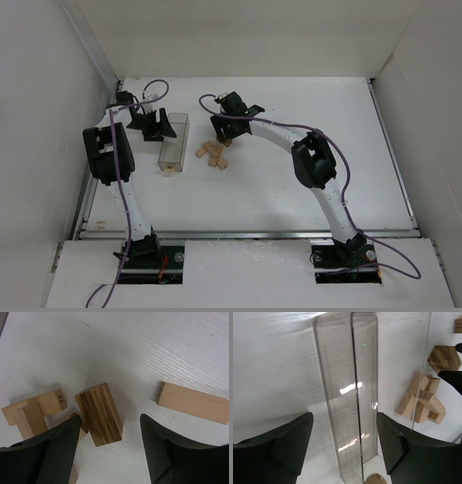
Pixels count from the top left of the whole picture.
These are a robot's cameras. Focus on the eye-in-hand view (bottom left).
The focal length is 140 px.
Q1. distance camera the dark-grained block at column 99, row 414
Answer in meters. Reply in plain English.
A1. It's roughly 0.141 m from the lens.

Q2. What's the distance between the heaped wood blocks at column 32, row 412 and the point at column 77, row 361 (meters)? Reply in plain English.
A2. About 0.073 m, straight-line.

Q3. What's the depth of the heaped wood blocks at column 32, row 412 in this frame (meters)? Reply in plain English.
A3. The depth is 0.150 m.

Q4. Depth of the bench at column 150, row 344 from the viewer (meters)? Reply in plain English.
A4. Depth: 0.147 m.

Q5. What's the as-the-crow-flies distance from the bench at column 150, row 344 to the dark-grained block at column 99, row 414 (meters)? Reply in plain English.
A5. My estimate is 0.089 m.

Q6. From where this photo was taken, how far away is the point at column 56, row 455 (meters)? Reply in plain English.
A6. 0.088 m.

